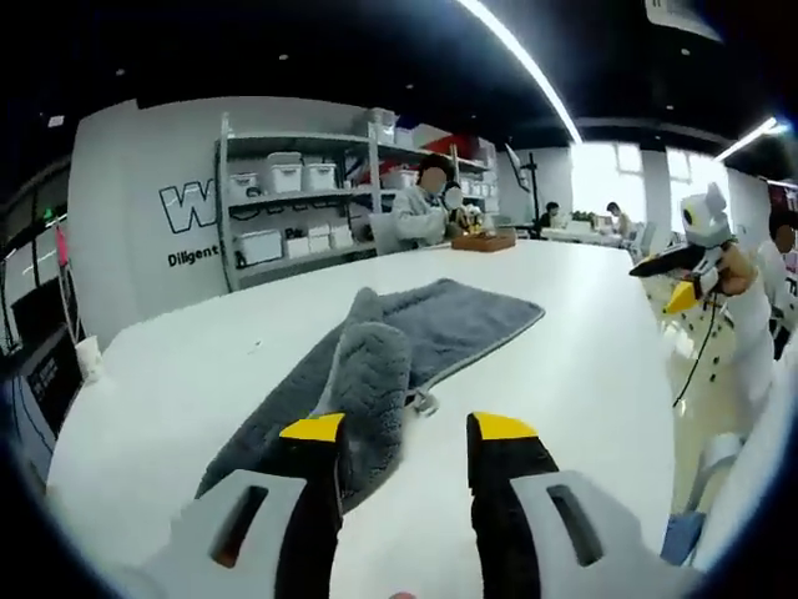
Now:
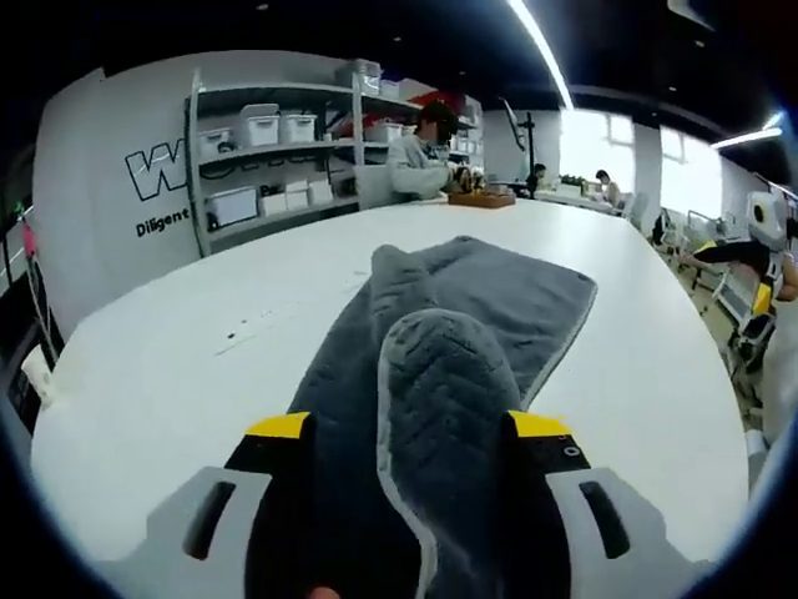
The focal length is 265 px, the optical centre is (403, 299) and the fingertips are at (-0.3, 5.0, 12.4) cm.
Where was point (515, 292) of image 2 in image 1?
[460, 318]
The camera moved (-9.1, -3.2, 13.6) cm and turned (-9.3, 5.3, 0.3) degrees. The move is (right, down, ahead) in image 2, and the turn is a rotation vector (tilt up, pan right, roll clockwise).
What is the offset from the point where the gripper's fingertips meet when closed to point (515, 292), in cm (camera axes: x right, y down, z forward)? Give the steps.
Match in image 1: (460, 318)
Lens distortion: too large to triangulate
Depth ≈ 33.4 cm
Right of the camera ≈ 15.0 cm
Down from the camera ≈ -1.0 cm
Offset = (right, down, depth) − fingertips = (15.0, -1.0, 33.4) − (-0.3, 5.0, 12.4) = (15.3, -6.0, 21.0) cm
Would the fingertips close on that exact spot? no
